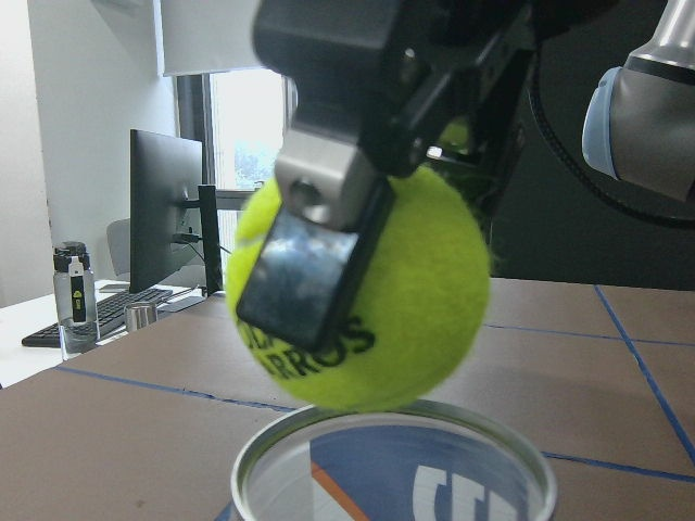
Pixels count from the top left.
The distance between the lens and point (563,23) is 14.8 cm.
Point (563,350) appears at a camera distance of 78.9 cm.
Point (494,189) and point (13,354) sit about 114.7 cm from each other.
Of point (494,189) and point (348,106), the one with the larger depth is point (494,189).
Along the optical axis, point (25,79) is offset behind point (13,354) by 100.8 cm.
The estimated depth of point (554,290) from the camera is 115.7 cm.
